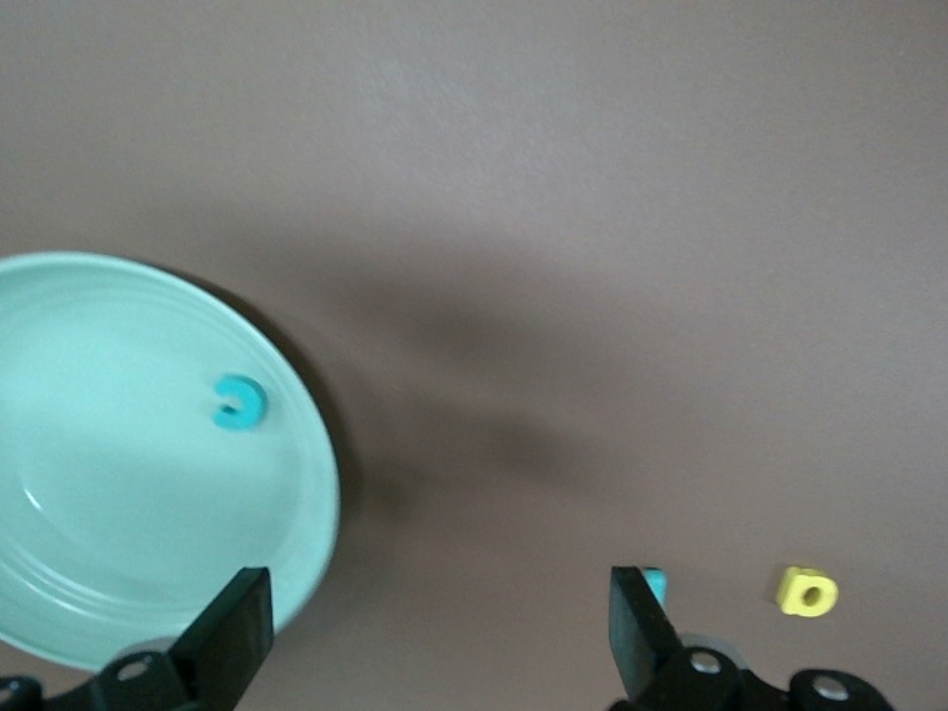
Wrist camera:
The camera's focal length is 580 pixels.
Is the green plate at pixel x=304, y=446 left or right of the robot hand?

left

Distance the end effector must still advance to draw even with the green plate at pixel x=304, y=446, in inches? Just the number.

3.6

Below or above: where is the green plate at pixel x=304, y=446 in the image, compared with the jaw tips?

above

